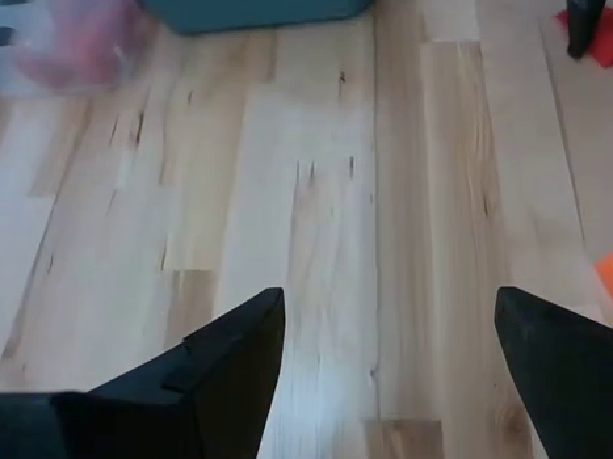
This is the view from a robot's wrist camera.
Between point <360, 150> and point <100, 39>, the one that comes first in depth is point <360, 150>.
Measured in 3D, the distance from point <461, 93> to point <360, 150> is 3.3 inches.
Of the two, point <416, 159> and point <256, 106>, the farther is point <256, 106>.
The camera sees point <247, 89> at a depth of 13.0 inches.
Point <461, 93> lies at roughly 11.5 inches from the camera.
Point <414, 197> sits 10.5 inches from the camera.
